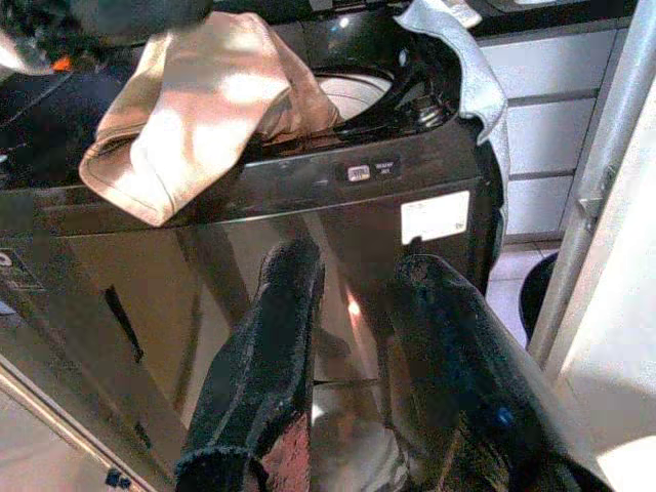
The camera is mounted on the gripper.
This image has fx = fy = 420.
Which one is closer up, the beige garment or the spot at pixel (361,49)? The beige garment
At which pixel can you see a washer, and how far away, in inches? (308,204), 14.6 in
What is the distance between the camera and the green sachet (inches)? This photo doesn't show any green sachet.
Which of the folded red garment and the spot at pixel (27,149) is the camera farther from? I don't see any folded red garment in this image.
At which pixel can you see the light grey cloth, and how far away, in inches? (467,62), 13.7 in
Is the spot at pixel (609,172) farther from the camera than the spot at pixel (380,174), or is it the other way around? The spot at pixel (380,174)
